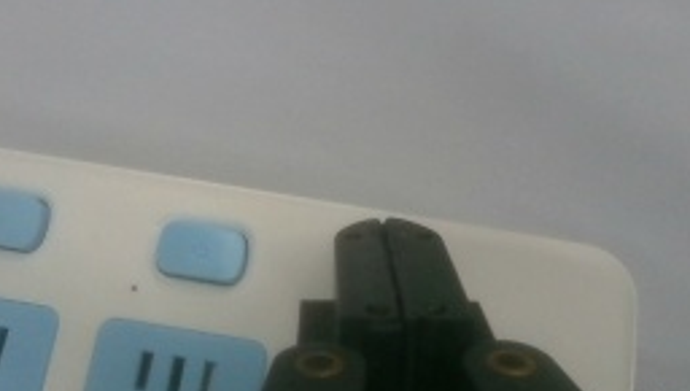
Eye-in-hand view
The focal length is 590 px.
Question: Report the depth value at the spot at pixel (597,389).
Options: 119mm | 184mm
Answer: 119mm

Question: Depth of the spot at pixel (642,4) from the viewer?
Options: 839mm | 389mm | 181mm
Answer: 181mm

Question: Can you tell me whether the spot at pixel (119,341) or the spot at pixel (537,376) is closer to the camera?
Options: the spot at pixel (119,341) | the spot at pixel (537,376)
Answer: the spot at pixel (537,376)

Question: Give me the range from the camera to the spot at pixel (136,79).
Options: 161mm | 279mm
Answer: 161mm

